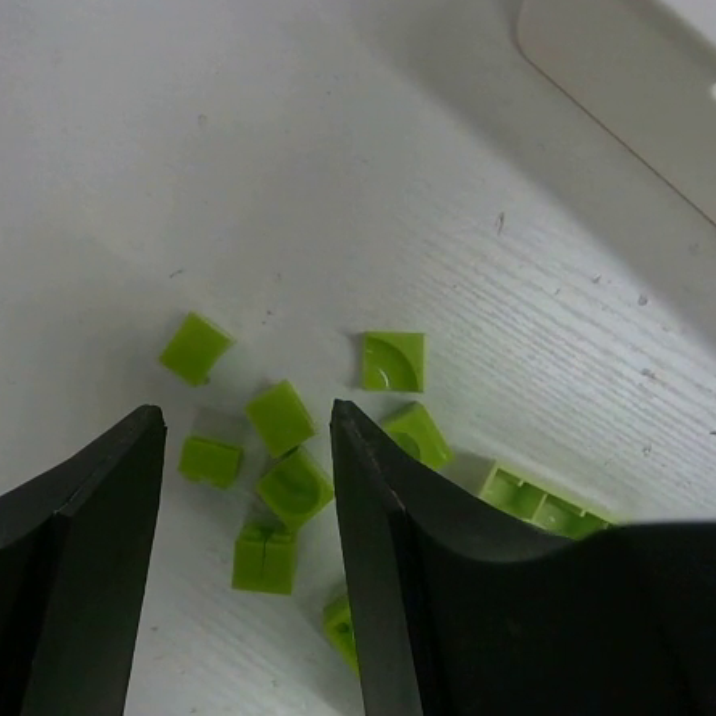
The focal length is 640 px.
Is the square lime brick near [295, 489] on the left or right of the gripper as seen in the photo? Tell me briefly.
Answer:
Right, I think.
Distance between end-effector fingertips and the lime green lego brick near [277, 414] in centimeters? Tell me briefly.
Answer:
2.6 cm, roughly.
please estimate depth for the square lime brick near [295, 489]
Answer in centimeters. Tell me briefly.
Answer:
It's roughly 17.1 cm from the lens.
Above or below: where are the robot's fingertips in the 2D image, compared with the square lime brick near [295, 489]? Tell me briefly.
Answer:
The robot's fingertips appear above the square lime brick near [295, 489] in the 2D image.
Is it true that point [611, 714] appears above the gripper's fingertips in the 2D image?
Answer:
No.
